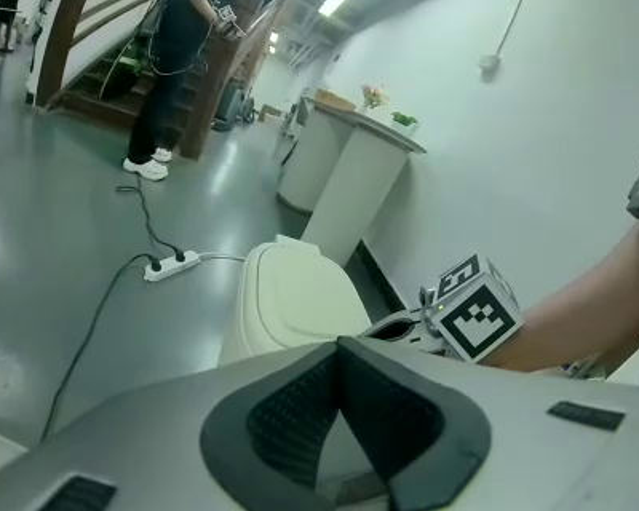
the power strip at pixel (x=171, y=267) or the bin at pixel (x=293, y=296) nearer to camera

bin

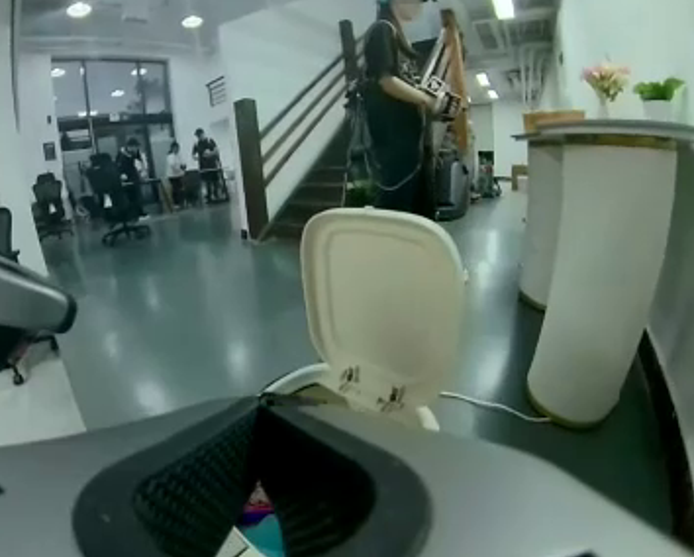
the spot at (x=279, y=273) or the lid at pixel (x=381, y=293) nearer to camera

lid at pixel (x=381, y=293)

